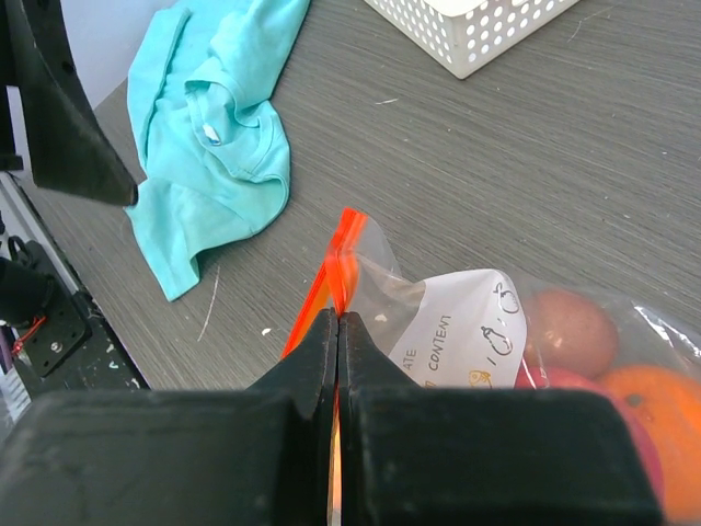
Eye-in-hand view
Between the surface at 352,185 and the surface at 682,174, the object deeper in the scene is the surface at 352,185.
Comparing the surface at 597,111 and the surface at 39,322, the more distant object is the surface at 39,322.
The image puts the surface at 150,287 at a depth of 18 inches.
